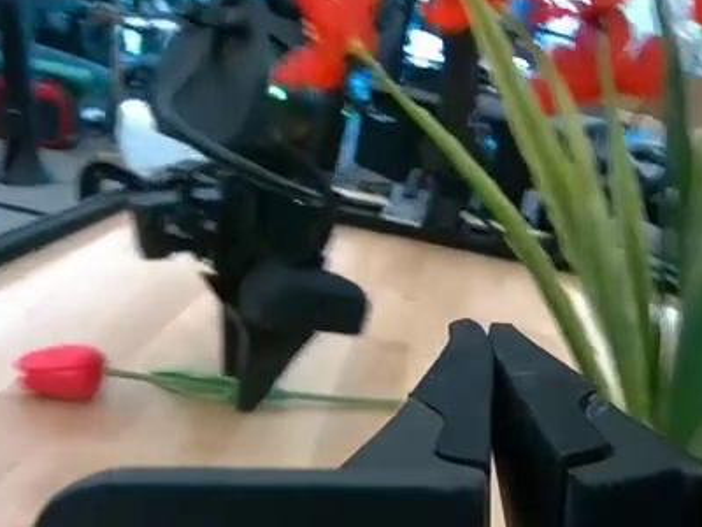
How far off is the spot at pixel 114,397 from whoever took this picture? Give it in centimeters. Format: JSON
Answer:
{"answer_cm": 39.7}
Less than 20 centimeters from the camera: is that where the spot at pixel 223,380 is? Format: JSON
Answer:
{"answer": false}
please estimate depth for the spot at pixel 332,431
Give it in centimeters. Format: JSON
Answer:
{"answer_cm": 39.6}
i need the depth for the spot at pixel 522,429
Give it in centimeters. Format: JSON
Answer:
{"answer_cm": 7.7}
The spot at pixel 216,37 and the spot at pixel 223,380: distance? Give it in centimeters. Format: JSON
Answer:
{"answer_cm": 23.5}
